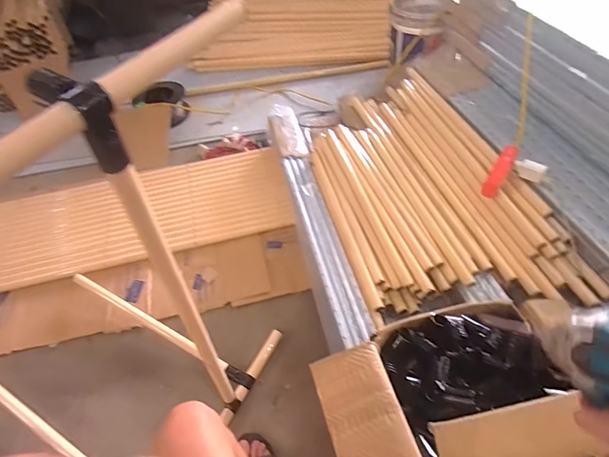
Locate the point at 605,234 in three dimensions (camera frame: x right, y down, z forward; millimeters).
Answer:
(693, 13, 975)

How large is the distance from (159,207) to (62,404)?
64.0cm

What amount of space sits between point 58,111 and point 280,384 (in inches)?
34.62

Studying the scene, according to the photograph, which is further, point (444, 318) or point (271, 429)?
point (271, 429)

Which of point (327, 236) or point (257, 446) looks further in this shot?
point (327, 236)

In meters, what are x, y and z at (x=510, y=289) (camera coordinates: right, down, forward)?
(0.503, 0.150, 1.014)

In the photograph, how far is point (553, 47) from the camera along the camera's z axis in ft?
3.637

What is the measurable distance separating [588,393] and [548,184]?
0.881 metres

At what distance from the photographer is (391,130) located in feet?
4.500

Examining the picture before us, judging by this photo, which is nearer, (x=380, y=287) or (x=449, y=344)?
(x=449, y=344)

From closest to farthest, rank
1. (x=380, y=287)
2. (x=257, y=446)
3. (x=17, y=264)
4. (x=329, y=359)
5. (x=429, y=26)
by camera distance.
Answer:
(x=329, y=359), (x=257, y=446), (x=380, y=287), (x=17, y=264), (x=429, y=26)

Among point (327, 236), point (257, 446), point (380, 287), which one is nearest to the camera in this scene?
point (257, 446)

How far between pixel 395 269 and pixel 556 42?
74.3cm

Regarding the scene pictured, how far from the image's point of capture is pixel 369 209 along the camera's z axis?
3.796 feet

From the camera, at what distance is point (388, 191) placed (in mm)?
1200

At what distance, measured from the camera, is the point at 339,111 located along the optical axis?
160.5 cm

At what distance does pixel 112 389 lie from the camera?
1.093 meters

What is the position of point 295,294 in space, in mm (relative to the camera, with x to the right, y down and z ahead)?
(-30, 192, 1162)

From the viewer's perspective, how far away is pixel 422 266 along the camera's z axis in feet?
3.256

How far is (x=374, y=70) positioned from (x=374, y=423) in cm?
159.4

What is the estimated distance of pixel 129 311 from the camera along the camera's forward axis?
1.113 m

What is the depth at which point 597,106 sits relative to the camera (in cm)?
107.8

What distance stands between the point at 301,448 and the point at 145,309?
582mm
